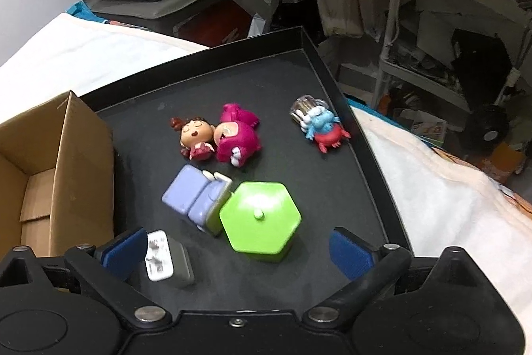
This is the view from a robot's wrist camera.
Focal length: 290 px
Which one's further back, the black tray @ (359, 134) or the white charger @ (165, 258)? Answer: The black tray
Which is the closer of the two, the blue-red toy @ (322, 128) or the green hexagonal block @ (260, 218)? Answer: The green hexagonal block
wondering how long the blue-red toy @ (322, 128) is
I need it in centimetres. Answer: 5.9 centimetres
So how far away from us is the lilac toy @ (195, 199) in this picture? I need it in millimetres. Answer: 222 millimetres
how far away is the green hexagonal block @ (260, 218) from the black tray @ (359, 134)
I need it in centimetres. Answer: 11.4 centimetres
